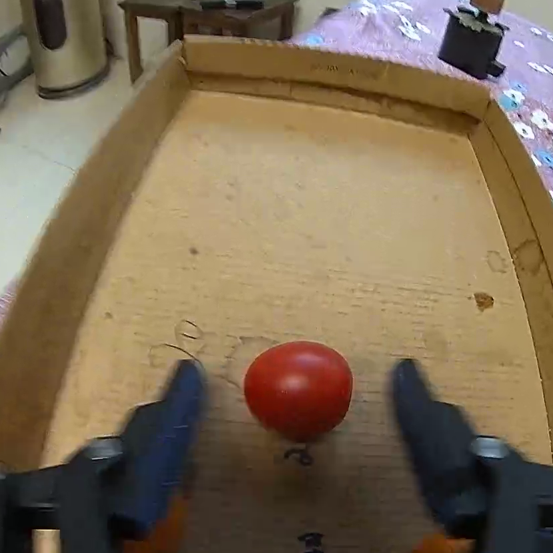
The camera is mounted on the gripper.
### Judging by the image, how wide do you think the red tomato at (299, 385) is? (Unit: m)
~0.031 m.

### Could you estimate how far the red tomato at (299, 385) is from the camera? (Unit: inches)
~4.4 in.

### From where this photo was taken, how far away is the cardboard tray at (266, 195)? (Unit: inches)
~7.6 in.

